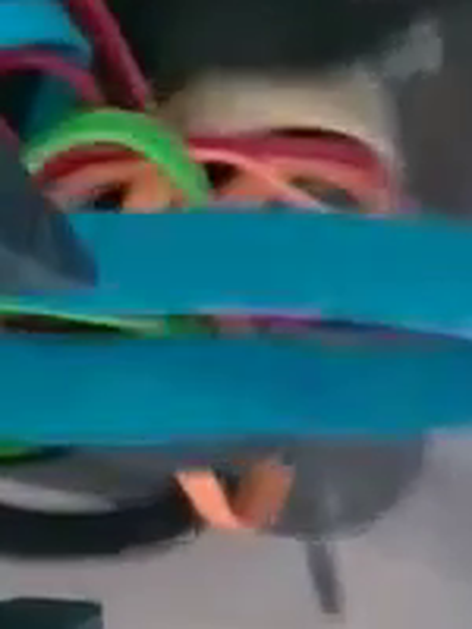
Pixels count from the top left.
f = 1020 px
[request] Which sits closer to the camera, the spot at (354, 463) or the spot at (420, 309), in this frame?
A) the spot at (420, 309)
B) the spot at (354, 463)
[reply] A
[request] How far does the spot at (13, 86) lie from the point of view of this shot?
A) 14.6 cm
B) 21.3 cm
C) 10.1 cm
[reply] A
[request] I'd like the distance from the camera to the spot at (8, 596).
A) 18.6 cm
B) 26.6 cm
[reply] A
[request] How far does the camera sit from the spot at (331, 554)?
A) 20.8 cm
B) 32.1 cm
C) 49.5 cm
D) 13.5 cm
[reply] A
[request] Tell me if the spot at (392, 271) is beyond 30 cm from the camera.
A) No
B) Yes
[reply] A
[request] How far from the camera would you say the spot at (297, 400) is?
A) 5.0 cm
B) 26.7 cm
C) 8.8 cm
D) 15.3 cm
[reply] D
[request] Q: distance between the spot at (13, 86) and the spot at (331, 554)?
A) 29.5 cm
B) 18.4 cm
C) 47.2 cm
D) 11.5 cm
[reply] D
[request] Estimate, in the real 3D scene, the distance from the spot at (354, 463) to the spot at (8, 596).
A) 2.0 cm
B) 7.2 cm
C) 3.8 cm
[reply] B
